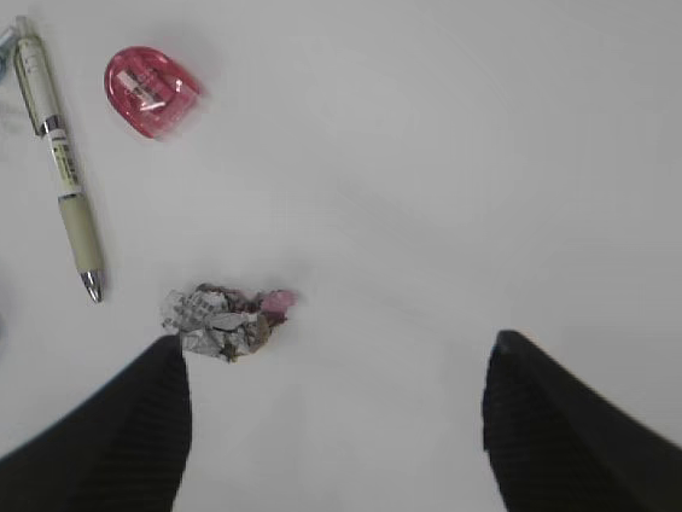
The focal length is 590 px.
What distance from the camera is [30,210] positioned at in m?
0.304

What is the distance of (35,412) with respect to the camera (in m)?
0.309

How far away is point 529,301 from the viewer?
301 millimetres

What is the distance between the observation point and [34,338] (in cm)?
30.7

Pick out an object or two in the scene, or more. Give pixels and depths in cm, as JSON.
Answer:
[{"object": "crumpled paper", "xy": [222, 316], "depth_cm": 28.9}]

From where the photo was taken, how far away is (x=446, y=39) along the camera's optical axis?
296 millimetres

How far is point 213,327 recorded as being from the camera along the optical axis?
286 millimetres

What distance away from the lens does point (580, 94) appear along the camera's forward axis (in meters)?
0.296

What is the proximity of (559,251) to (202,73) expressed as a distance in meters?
0.203

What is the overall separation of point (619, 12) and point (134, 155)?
25.5 cm

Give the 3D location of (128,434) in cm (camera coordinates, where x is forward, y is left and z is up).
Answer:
(8.6, 3.0, -2.5)

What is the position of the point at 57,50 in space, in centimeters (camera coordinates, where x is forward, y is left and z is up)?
(30.1, 14.6, 10.6)

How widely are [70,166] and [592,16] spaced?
10.69 inches

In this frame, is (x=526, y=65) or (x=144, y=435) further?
(x=526, y=65)

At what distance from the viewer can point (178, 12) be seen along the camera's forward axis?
11.79 inches

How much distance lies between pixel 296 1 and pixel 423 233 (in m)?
0.135

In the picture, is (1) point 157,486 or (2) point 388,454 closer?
(1) point 157,486
